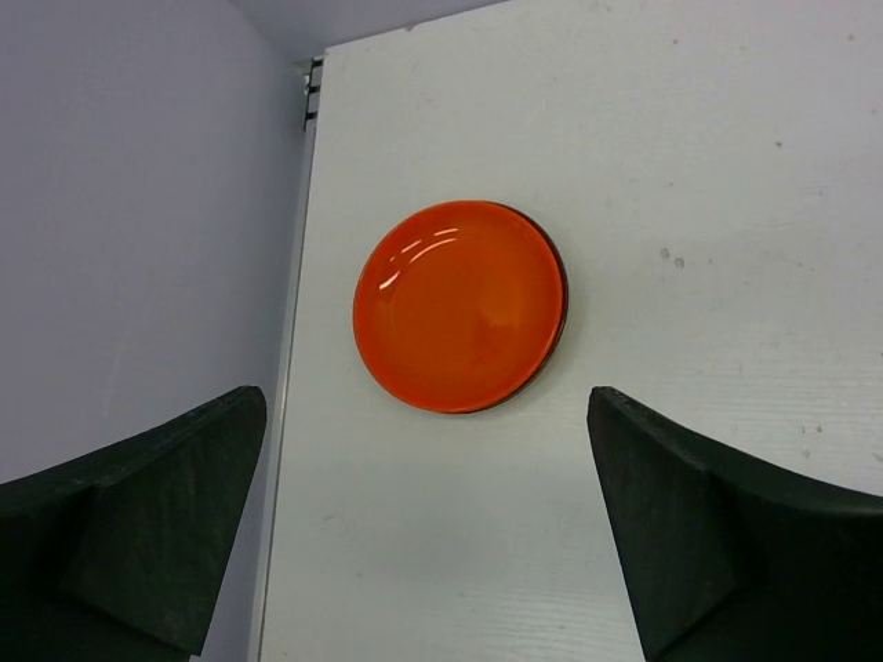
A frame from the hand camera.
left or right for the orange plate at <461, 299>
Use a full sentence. For alignment with the orange plate at <461, 299>, the direction of travel is right.
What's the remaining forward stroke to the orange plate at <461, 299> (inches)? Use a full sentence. The forward offset of the orange plate at <461, 299> from the gripper's fingertips along the gripper's pointing direction is 7.5 inches.
